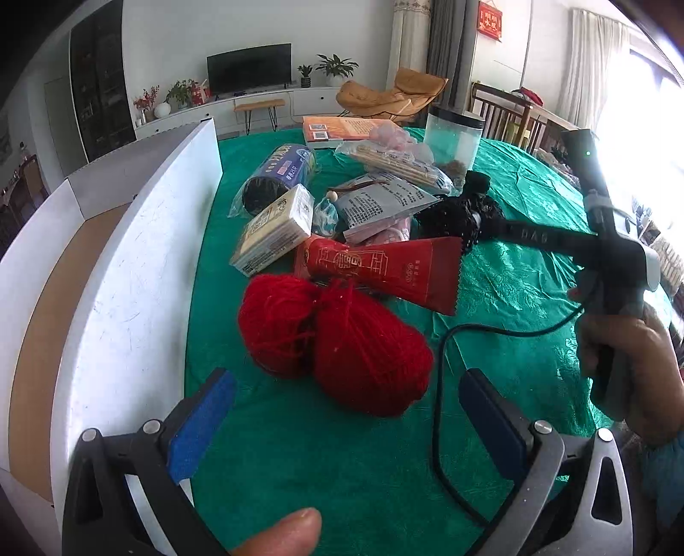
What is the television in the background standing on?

It is standing on a long white cabinet against the wall.

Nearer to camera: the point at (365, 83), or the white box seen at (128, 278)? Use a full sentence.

Comparing the point at (365, 83) with the white box seen at (128, 278), the nearer to the camera is the white box seen at (128, 278).

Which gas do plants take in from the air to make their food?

Carbon dioxide

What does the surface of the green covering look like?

It looks shiny and wrinkled, with creases across it.

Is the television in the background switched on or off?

It looks switched off.

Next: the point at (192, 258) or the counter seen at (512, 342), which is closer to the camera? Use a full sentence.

Comparing how far the point at (192, 258) and the counter seen at (512, 342) are from the camera, the nearer is the counter seen at (512, 342).

